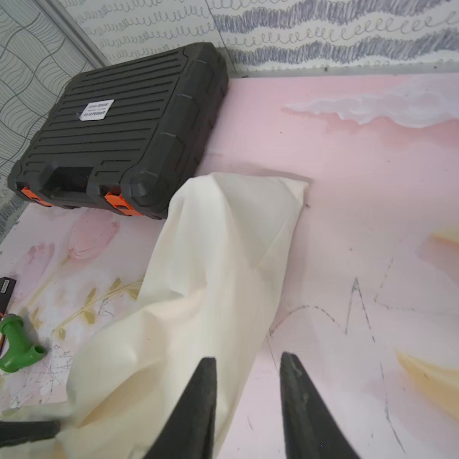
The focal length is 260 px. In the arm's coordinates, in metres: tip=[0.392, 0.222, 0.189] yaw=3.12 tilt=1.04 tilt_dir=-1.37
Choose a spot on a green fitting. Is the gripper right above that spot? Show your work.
Green fitting: pixel (20, 343)
Spot straight below the gripper: (312, 382)
Gap right in the picture ≈ -0.403 m
Gap up in the picture ≈ 0.041 m
Picture right, in the arm's axes = (cos(yaw), sin(yaw)) = (cos(3.12), sin(3.12)) = (-1.000, 0.022)
Picture up, in the arm's axes = (-sin(yaw), cos(yaw)) = (-0.022, -1.000)
Move = gap right * picture right + gap up * picture up = -0.403 * (-1.000, 0.022) + 0.041 * (-0.022, -1.000) = (0.402, -0.050) m
Goal = tip + move = (0.392, 0.222) + (0.402, -0.050) = (0.794, 0.172) m
Distance to move = sqrt(0.402^2 + (-0.050)^2) = 0.405 m
Lined up (within 0.02 m)? 0.405 >= 0.02, so no
